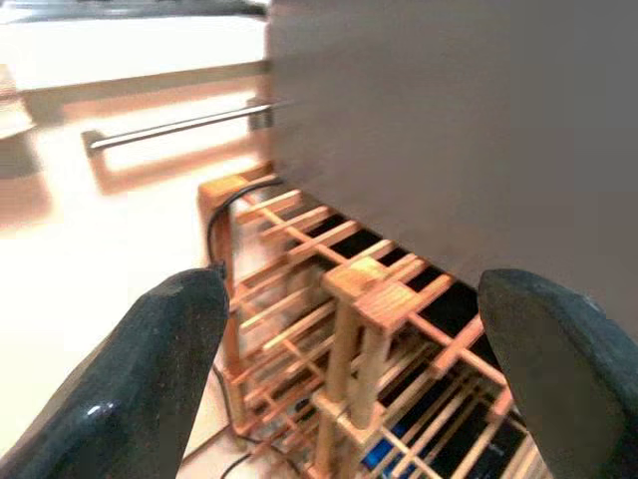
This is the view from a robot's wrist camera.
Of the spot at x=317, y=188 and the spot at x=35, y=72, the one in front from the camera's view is the spot at x=35, y=72.
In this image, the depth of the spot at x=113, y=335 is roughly 66 millimetres.
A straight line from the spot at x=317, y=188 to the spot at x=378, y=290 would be 166 millimetres long.
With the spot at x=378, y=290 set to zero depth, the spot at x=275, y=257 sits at 263 millimetres.
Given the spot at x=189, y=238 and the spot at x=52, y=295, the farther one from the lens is the spot at x=189, y=238.
